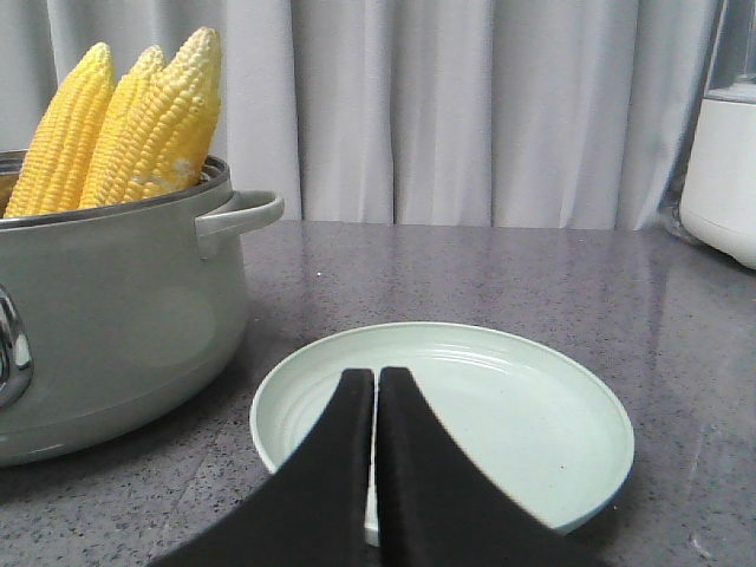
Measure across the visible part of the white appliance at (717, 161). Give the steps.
Actual size ≈ 24.5 cm
Edge pixels: (717, 31), (717, 248)
Apparent size = 248 - 31 = 217 px
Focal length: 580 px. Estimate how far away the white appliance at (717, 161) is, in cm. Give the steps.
Depth = focal length × actual size / apparent size = 580 × 24.5 / 217 = 65.5 cm
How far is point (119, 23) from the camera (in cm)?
73.5
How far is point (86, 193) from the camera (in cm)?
39.7
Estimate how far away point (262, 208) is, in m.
0.329
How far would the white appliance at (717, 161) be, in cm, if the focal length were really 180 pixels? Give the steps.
Depth = focal length × actual size / apparent size = 180 × 24.5 / 217 = 20.3 cm
